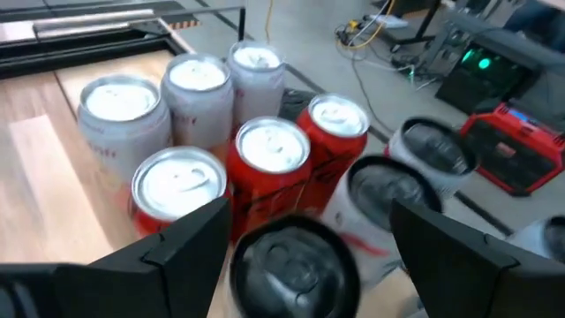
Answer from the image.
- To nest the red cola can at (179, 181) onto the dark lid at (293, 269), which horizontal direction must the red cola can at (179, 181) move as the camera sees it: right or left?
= right
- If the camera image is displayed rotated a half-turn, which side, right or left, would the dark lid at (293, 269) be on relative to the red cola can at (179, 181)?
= left
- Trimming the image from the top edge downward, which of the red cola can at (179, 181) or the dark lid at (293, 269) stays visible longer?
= the dark lid
